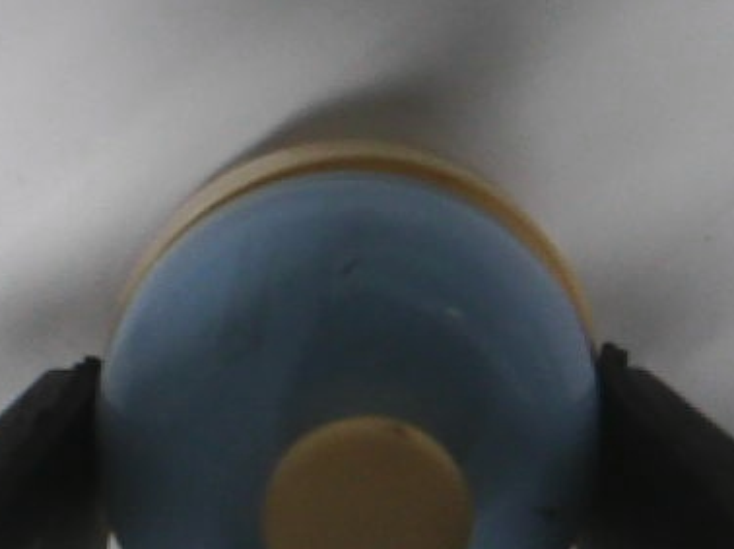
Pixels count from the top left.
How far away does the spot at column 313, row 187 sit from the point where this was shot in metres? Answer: 0.101 m.
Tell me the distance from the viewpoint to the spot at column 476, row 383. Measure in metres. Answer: 0.096 m.
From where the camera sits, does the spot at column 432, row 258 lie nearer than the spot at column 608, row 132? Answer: Yes.
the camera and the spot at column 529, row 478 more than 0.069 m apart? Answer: Yes.
